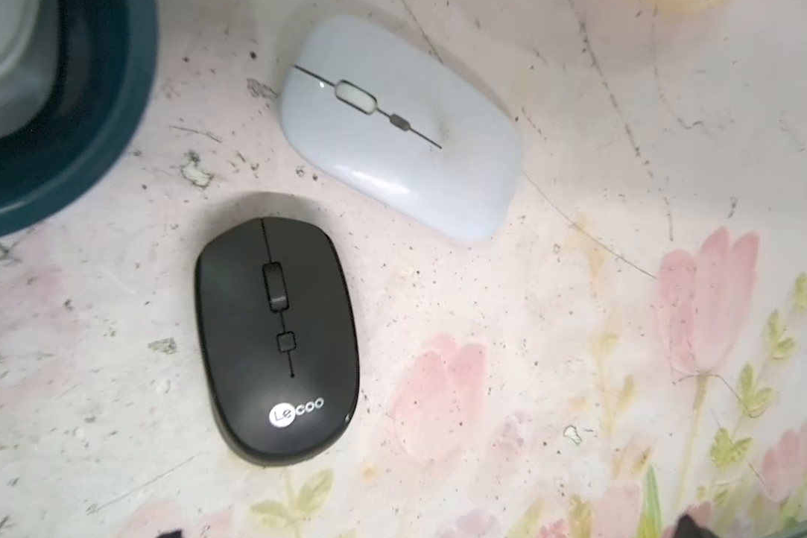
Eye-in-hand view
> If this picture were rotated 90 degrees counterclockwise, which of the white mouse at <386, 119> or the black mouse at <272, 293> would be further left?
the white mouse
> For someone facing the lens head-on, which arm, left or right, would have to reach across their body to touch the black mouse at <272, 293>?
left
